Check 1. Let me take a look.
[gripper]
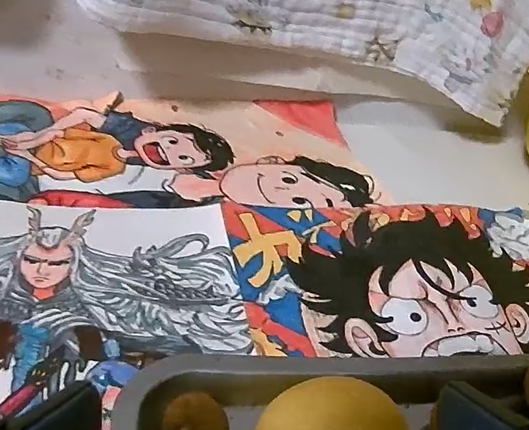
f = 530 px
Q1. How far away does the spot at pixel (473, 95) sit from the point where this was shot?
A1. about 463 mm

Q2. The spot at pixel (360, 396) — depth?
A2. about 183 mm

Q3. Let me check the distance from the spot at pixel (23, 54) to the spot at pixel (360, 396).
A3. about 388 mm

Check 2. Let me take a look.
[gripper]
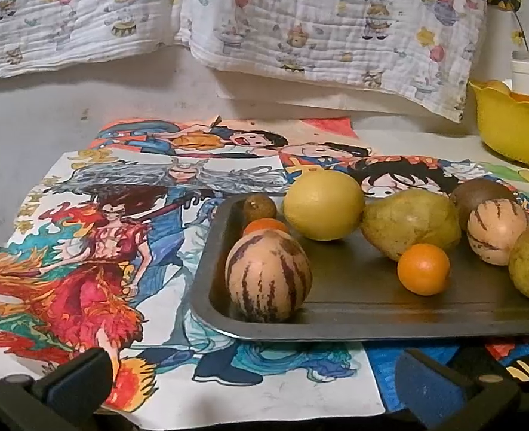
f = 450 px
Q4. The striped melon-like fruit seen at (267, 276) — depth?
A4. about 229 mm

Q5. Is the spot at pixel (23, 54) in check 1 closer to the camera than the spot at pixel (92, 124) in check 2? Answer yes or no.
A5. yes

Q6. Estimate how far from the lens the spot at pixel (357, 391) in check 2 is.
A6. about 199 mm

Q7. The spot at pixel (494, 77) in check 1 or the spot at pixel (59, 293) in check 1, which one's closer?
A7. the spot at pixel (59, 293) in check 1

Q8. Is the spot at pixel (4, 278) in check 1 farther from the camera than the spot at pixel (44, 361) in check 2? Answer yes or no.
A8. yes

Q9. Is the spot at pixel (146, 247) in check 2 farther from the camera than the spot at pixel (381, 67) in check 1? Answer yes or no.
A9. no

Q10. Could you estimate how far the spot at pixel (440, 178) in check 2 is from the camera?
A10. about 494 mm

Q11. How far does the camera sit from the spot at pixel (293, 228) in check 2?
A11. about 357 mm

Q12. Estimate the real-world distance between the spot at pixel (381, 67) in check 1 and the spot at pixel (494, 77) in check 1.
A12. about 112 mm

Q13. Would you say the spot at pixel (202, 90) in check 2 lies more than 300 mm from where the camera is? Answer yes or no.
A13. yes

